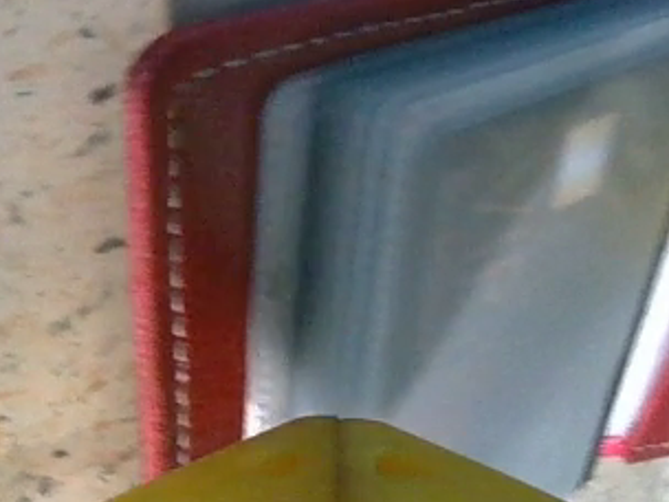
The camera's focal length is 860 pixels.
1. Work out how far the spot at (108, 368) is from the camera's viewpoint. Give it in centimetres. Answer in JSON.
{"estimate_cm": 9}
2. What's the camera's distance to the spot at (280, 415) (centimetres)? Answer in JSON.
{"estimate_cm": 10}
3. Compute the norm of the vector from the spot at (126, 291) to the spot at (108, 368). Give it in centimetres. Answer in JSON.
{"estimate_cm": 1}
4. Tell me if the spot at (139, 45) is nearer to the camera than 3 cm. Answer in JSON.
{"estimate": false}
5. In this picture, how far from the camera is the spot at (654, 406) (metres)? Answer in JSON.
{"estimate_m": 0.16}
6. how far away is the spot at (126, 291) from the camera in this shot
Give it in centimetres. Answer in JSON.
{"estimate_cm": 8}
